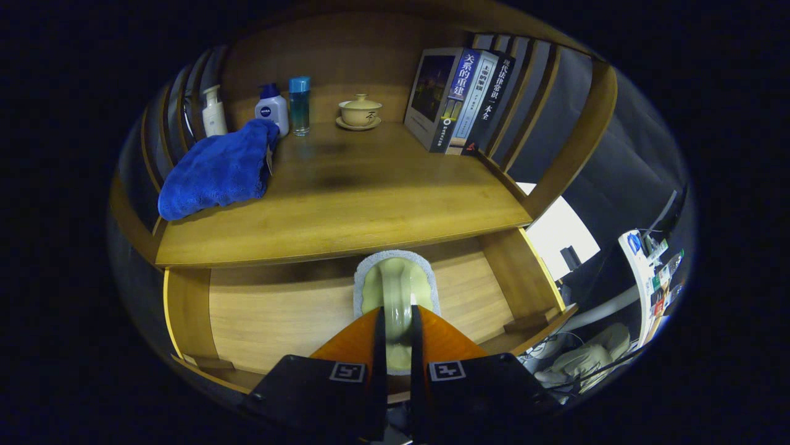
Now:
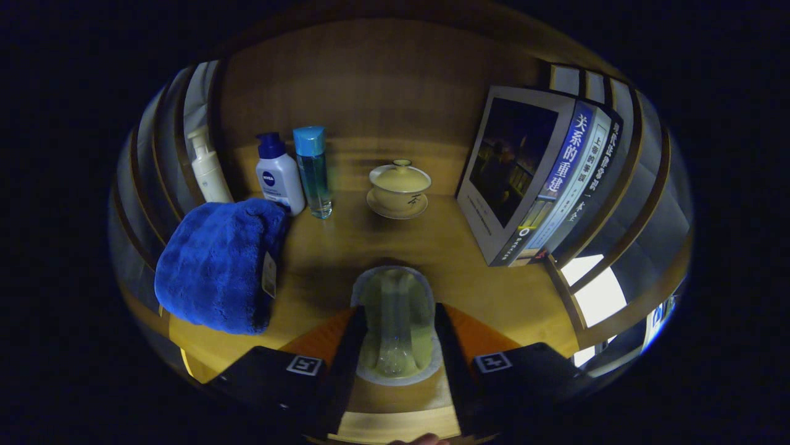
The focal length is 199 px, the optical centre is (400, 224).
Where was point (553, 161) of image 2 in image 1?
[453, 78]
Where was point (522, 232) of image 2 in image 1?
[445, 122]
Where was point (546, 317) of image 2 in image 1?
[486, 184]
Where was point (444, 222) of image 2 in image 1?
[394, 134]
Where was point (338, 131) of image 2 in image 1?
[316, 82]
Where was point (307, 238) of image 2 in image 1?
[292, 148]
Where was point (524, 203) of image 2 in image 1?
[442, 103]
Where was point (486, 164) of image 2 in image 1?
[420, 93]
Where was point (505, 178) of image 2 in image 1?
[431, 96]
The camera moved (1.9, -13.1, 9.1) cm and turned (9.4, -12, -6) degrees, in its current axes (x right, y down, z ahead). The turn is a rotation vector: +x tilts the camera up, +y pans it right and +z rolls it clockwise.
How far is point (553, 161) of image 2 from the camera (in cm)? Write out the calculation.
Same point in image 1: (453, 78)
Lens distortion: too large to triangulate
Depth ≈ 11.0 cm
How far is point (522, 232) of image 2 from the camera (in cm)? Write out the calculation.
Same point in image 1: (445, 122)
Lens distortion: too large to triangulate
Depth ≈ 16.9 cm
